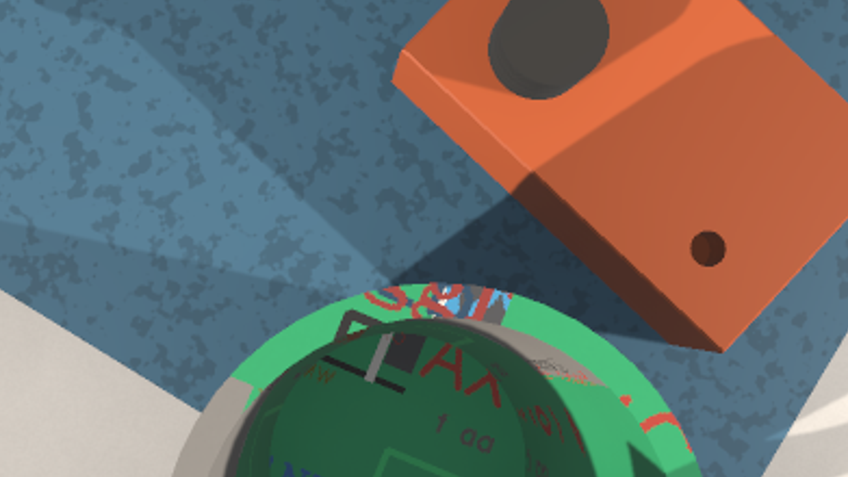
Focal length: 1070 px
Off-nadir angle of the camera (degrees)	6 deg
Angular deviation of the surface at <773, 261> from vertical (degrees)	90 deg
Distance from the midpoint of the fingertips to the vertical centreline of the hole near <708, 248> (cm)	10 centimeters
